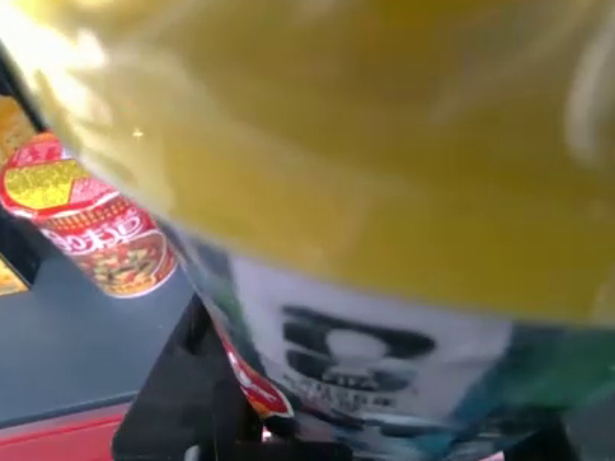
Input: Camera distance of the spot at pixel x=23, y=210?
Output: 28.2 cm
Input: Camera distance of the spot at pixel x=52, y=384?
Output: 32.3 cm
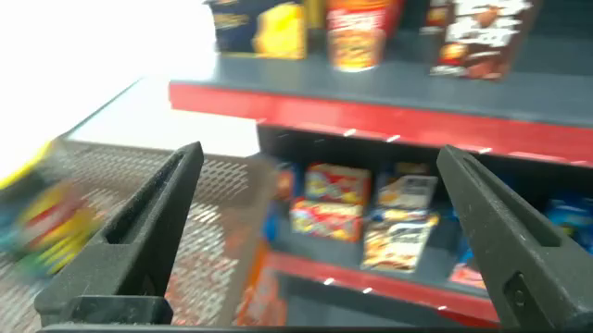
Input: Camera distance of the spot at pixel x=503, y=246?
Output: 8.6 cm
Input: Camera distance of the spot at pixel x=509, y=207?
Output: 9.2 cm
